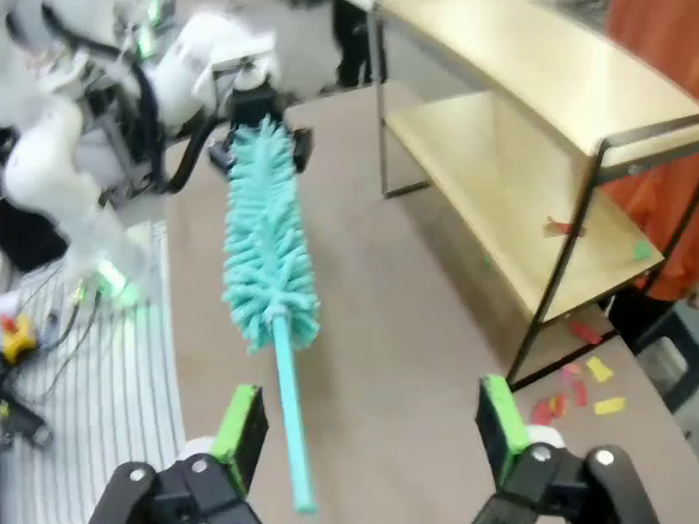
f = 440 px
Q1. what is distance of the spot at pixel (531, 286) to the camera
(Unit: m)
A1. 0.393 metres

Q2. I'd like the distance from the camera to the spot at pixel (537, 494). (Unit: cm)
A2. 8.3 centimetres

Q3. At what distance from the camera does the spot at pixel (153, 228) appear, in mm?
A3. 933 millimetres

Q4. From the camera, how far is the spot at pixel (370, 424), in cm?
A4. 50.0 centimetres

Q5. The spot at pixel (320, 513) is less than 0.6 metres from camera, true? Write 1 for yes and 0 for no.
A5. 1

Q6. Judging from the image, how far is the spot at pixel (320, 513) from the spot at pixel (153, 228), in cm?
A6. 74.0 centimetres

